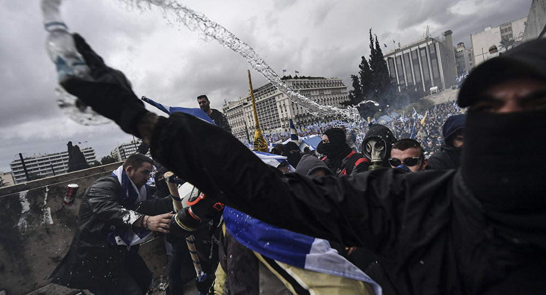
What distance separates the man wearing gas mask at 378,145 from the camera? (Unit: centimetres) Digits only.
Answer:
220.5
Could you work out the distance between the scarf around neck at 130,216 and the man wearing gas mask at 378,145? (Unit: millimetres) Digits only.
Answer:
1786
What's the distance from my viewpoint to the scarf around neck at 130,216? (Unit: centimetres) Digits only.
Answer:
195.3
